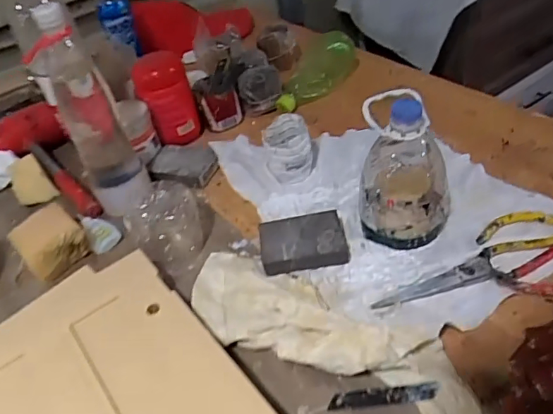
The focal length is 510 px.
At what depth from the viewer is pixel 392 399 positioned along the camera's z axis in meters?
0.466

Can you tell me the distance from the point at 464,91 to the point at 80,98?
571mm

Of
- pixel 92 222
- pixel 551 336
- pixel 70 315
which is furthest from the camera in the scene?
pixel 92 222

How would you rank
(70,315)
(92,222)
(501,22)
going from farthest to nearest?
(501,22), (92,222), (70,315)

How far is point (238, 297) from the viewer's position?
1.876ft

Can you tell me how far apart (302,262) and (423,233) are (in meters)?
0.141

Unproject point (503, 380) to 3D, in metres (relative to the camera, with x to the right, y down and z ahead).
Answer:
(0.204, 0.156, 0.462)

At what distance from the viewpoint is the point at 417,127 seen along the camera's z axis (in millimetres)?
525

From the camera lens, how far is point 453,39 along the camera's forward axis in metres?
1.221

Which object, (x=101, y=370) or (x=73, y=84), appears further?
(x=73, y=84)

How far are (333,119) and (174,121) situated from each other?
0.260m

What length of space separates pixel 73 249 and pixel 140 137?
0.654ft

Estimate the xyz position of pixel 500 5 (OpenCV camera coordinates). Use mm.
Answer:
(524, -471, 1216)

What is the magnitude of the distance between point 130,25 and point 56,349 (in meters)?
0.641

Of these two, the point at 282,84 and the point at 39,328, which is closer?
the point at 39,328

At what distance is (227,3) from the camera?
128.9cm

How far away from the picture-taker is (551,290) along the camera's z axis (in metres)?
0.524

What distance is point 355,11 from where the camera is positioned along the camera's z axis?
54.01 inches

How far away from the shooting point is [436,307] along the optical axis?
53.8 cm

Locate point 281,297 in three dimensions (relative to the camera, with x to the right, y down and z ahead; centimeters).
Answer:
(0.6, 9.6, 54.2)

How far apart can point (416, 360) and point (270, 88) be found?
539mm

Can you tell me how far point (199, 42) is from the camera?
96.0cm

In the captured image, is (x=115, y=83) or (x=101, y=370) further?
(x=115, y=83)
